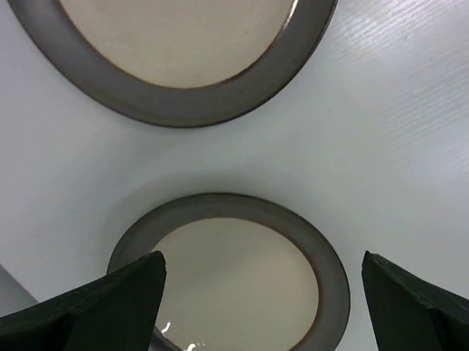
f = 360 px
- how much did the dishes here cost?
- i can't tell what they cost from a photo.
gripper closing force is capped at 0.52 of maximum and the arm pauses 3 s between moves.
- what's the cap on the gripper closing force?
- 0.52 of maximum
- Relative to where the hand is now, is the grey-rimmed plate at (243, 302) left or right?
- left
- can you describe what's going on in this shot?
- a camera is looking down at a smooth, pale, shiny surface with two round cream and grey plates on it. two black gripper fingers reach in from the bottom, with one of them overlapping the edge of the nearer plate.
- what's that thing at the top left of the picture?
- it's a round plate with a cream middle and a dark grey rim, partly cut off by the edge of the photo.
